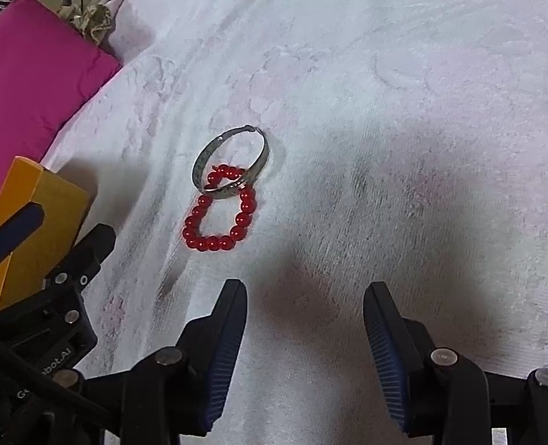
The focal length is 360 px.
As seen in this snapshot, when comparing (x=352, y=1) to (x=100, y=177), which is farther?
(x=100, y=177)

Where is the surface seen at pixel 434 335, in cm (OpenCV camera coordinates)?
(7.0, 5.1, 14.0)

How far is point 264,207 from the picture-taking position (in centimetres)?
22.0

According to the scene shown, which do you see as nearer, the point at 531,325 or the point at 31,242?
the point at 531,325

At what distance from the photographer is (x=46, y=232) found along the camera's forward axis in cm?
29.7

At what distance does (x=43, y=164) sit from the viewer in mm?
534

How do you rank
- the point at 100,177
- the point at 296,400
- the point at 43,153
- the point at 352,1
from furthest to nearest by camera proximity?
the point at 43,153, the point at 100,177, the point at 352,1, the point at 296,400

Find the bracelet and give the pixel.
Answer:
[218, 218]

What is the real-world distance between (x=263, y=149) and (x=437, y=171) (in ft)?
0.385

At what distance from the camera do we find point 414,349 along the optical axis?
3.15 inches

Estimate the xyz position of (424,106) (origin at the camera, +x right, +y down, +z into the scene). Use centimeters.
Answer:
(8.9, -6.8, 19.0)

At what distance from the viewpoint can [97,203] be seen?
0.334m

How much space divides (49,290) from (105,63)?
55.7 cm

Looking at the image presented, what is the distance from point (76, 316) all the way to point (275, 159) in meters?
0.156

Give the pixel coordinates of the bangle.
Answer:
(232, 158)

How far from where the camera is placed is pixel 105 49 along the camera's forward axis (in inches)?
24.98

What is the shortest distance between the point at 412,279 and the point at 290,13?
0.301m

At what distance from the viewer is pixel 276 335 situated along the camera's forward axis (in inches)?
7.07

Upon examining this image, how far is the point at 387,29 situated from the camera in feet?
0.769
